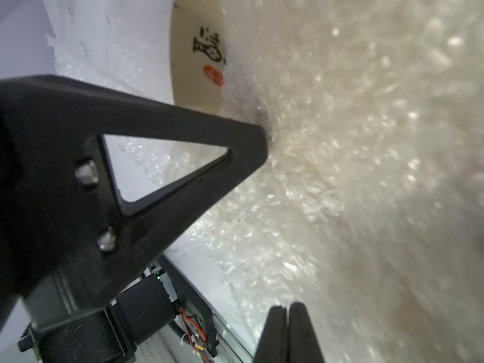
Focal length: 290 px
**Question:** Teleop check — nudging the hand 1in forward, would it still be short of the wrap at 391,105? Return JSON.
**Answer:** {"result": false}

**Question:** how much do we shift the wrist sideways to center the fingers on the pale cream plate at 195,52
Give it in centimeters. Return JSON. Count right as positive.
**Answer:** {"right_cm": -4.2}

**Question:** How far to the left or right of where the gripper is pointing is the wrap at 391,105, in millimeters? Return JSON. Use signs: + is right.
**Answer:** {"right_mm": 29}

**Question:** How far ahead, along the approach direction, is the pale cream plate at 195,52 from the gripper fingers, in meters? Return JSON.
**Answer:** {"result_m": 0.077}

